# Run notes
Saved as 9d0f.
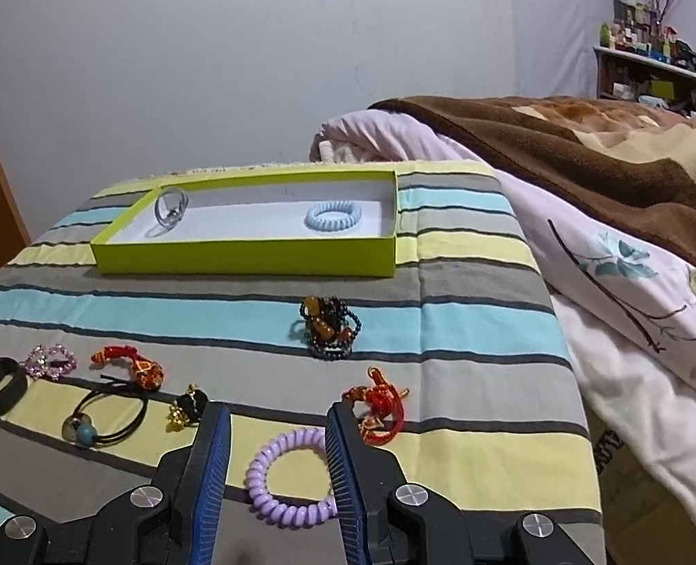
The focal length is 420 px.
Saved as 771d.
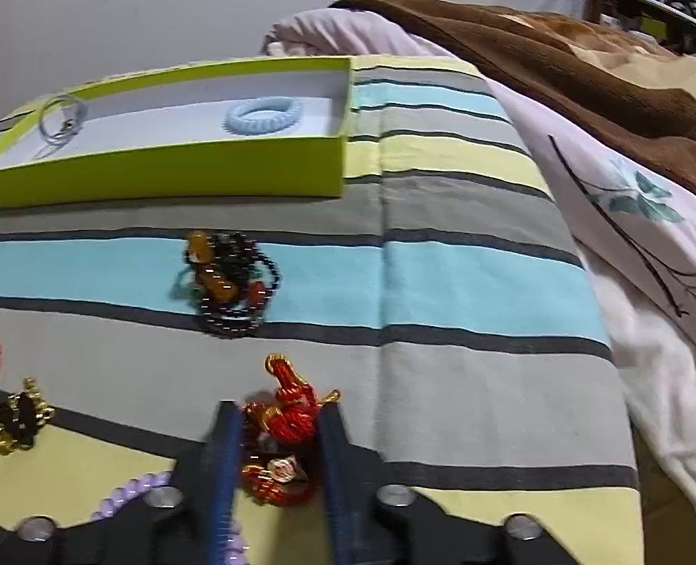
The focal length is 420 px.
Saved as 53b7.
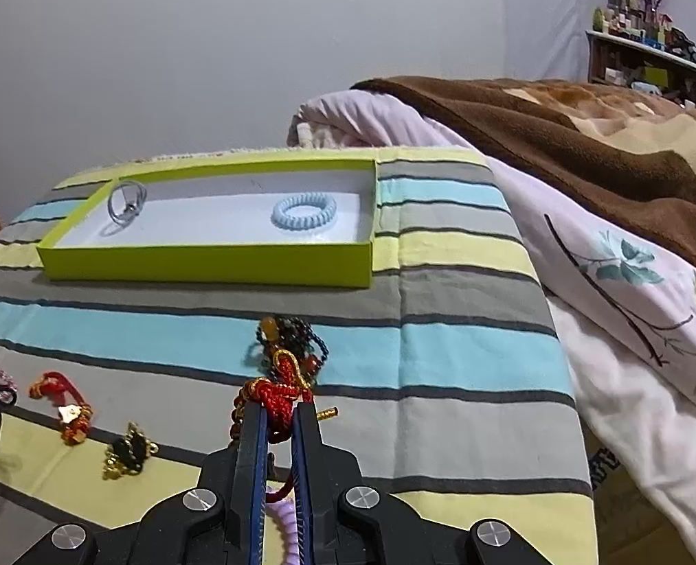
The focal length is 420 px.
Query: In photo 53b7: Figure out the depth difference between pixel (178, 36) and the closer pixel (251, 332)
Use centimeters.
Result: Around 83.8 centimetres.
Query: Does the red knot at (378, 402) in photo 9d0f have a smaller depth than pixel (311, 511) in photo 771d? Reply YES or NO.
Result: NO.
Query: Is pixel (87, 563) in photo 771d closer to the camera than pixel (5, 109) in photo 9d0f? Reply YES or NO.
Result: YES.
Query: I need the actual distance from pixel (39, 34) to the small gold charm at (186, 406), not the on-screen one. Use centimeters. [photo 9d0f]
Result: Around 140.3 centimetres.
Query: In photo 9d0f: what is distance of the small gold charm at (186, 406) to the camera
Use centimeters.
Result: Around 21.2 centimetres.
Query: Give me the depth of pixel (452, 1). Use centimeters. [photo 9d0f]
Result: Around 139.8 centimetres.
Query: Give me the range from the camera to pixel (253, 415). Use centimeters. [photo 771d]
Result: Around 11.8 centimetres.
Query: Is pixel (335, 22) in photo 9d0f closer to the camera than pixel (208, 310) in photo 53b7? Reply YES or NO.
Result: NO.
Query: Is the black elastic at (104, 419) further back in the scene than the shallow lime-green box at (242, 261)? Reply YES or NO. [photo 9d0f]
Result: NO.
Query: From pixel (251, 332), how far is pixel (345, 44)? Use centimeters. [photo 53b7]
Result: Around 138.9 centimetres.
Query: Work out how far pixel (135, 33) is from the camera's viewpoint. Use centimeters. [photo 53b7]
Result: Around 101.8 centimetres.
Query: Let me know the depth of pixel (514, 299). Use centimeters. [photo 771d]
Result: Around 16.1 centimetres.
